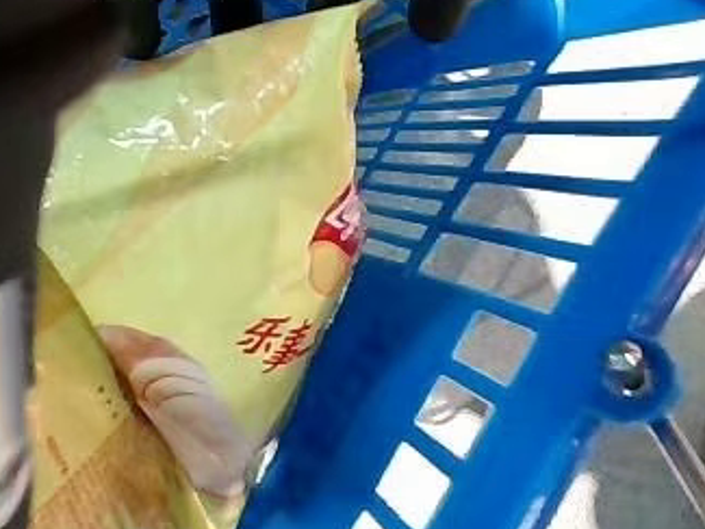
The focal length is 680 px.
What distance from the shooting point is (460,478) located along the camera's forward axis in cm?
14.7

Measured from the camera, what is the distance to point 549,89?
0.221 metres

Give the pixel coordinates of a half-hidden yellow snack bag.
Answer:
(198,220)

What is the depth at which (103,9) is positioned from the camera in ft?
0.167

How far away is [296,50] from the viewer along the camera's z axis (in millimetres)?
142

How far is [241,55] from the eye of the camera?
5.52 inches

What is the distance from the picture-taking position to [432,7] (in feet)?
0.540

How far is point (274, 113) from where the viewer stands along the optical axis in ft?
0.471

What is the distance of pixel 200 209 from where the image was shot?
143 millimetres
